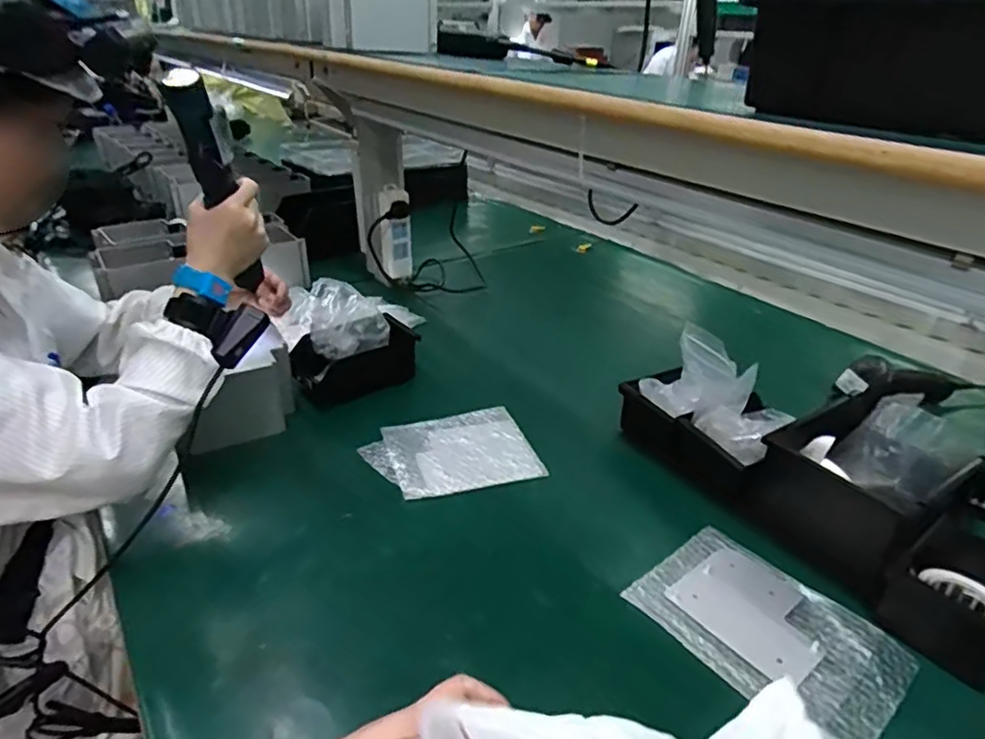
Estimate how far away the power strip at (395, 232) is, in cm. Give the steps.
Edge pixels: (392, 185), (397, 279)
Physical size ≈ 18.8 cm
Apparent size = √((397 − 392)² + (279 − 185)²) = 94 px
Focal length ≈ 610 px
Distance from the camera = focal length × physical size ÷ apparent size = 610 × 18.8 ÷ 94 = 122.0 cm
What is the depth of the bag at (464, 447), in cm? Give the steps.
Edge pixels: (373, 469), (527, 440)
Physical size ≈ 20.5 cm
Apparent size = √((527 − 373)² + (469 − 440)²) = 157 px
Distance from the camera = focal length × physical size ÷ apparent size = 610 × 20.5 ÷ 157 = 79.6 cm
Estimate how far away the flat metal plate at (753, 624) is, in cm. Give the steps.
Edge pixels: (694, 567), (818, 664)
Physical size ≈ 15.4 cm
Apparent size = √((818 − 694)² + (664 − 567)²) = 157 px
Distance from the camera = focal length × physical size ÷ apparent size = 610 × 15.4 ÷ 157 = 59.8 cm
